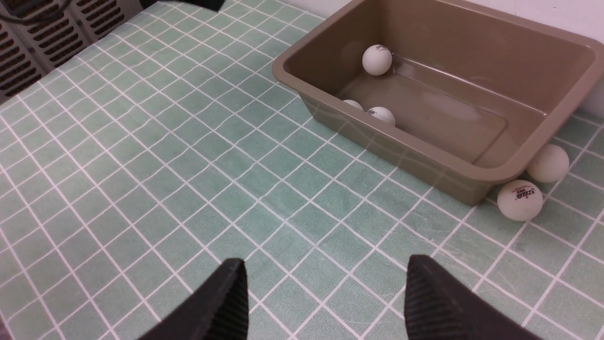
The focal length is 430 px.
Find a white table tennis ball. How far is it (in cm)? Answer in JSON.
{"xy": [519, 197], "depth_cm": 40.6}
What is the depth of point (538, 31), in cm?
46.4
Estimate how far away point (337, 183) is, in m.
0.50
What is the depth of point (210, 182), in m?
0.53
